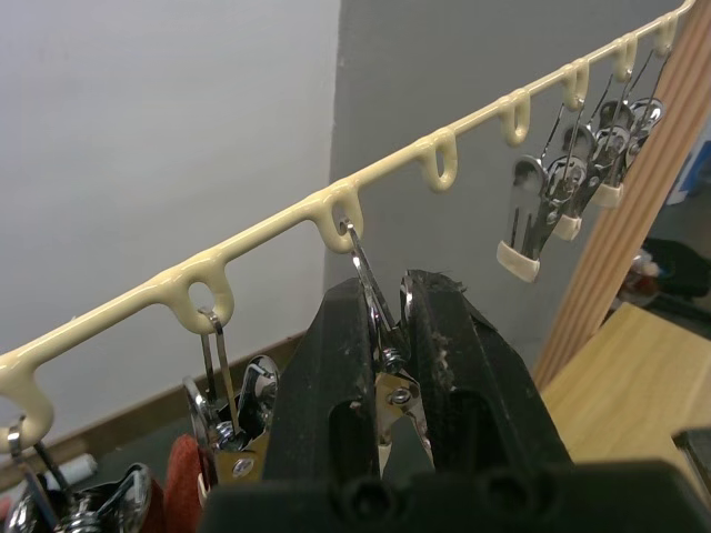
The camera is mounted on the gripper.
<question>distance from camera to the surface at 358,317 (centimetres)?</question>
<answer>approximately 8.3 cm</answer>
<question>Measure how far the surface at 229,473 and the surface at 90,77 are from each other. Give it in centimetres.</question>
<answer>approximately 73.8 cm</answer>
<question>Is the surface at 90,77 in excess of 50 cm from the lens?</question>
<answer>yes</answer>
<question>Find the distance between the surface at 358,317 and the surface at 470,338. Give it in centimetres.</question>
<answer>approximately 2.1 cm</answer>
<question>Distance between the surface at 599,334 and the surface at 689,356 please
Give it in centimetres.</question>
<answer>approximately 9.0 cm</answer>
